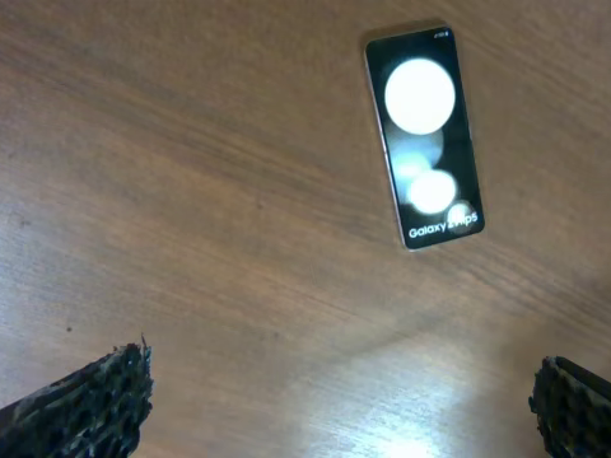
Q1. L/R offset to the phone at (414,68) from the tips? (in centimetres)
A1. Approximately 4.9 cm right.

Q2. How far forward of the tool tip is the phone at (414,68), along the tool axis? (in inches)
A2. Roughly 10.6 in.

